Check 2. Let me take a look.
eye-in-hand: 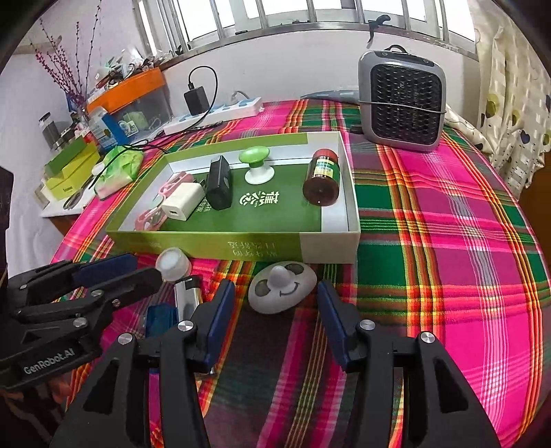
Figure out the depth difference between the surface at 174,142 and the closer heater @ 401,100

221 mm

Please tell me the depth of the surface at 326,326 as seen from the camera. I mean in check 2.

94 mm

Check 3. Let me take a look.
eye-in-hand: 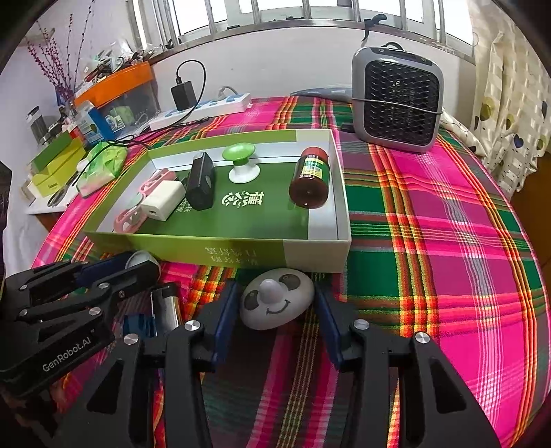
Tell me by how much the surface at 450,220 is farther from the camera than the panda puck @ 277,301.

42 mm

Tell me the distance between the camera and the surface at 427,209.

159 mm

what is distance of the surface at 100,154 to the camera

271 mm

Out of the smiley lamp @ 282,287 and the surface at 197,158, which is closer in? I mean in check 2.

the smiley lamp @ 282,287

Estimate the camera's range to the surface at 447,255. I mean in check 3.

126 mm

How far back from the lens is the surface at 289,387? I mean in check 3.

93 mm

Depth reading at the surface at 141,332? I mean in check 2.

133 mm

